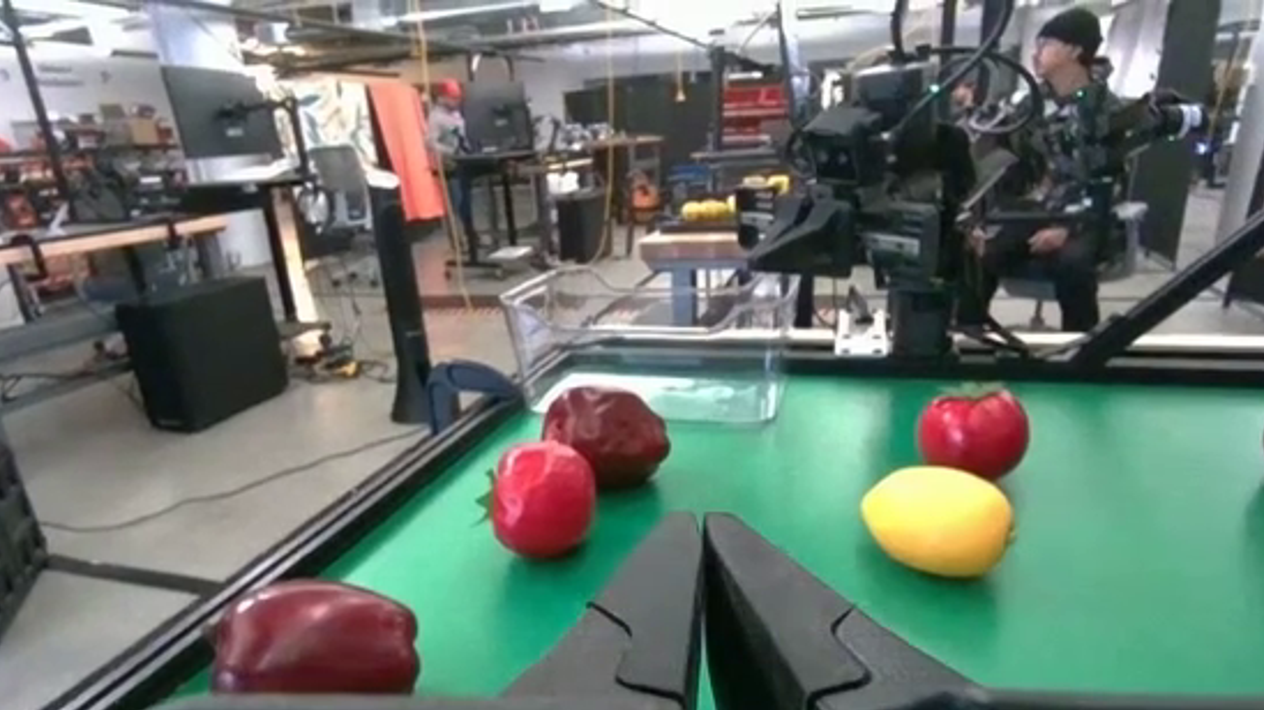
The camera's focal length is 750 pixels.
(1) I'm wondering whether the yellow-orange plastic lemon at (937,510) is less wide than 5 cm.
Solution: no
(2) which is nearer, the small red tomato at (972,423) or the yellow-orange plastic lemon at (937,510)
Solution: The yellow-orange plastic lemon sits closer.
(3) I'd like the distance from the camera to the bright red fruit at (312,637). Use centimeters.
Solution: Close to 29.6 cm.
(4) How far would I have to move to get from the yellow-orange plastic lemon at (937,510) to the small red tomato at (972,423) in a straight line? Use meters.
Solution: Roughly 0.113 m in a straight line.
